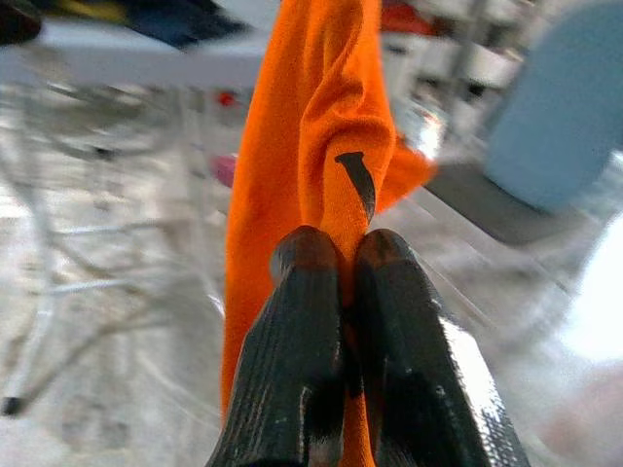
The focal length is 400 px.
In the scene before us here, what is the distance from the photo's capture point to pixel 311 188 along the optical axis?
0.105 m

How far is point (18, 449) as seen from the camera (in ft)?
2.518

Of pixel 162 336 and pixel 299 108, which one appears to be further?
pixel 162 336

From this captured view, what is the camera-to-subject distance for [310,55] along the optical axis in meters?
0.111

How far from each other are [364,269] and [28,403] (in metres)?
1.029

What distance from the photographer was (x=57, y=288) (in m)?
1.016

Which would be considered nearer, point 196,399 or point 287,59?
point 287,59

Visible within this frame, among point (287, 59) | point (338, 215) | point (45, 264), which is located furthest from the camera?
point (45, 264)

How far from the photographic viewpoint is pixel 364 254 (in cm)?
8.2

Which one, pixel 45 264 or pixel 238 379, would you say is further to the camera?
pixel 45 264

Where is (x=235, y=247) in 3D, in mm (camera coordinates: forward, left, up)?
(120, 24, -6)

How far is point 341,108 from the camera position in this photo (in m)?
0.102

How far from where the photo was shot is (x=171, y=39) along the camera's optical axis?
1.414 feet

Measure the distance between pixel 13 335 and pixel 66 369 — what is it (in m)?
0.182

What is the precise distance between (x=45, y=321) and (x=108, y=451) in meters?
0.372

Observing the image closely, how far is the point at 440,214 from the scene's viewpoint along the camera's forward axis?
867 mm

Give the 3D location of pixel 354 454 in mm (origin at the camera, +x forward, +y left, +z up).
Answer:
(78, -8, -45)

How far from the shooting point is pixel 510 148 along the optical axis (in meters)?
0.936

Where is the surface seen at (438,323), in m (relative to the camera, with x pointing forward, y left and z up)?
(0.063, -0.020, -0.015)

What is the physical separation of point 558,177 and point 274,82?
0.943 meters

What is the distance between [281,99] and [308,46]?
17 millimetres

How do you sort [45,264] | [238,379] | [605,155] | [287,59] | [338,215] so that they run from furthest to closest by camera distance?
[45,264], [605,155], [287,59], [338,215], [238,379]

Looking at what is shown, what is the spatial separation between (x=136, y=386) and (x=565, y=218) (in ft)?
3.458
